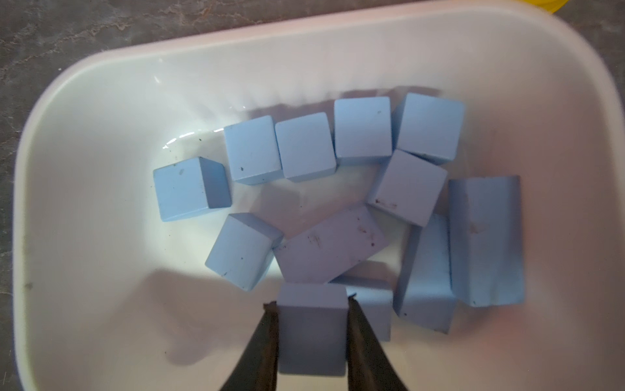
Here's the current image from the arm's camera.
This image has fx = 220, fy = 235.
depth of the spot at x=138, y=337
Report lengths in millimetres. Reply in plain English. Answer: The camera sees the spot at x=138, y=337 at a depth of 131 mm.
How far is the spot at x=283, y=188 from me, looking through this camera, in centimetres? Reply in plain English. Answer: From the viewpoint of this photo, the spot at x=283, y=188 is 15.0 cm away.
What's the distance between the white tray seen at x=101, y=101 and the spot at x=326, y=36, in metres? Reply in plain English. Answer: The vector from the white tray seen at x=101, y=101 to the spot at x=326, y=36 has a length of 0.115 m.
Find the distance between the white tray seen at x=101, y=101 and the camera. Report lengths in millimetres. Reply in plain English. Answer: The white tray seen at x=101, y=101 is at a depth of 110 mm.
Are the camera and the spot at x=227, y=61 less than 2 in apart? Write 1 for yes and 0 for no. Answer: 0
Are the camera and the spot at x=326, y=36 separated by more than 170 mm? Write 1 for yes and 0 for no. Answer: 0
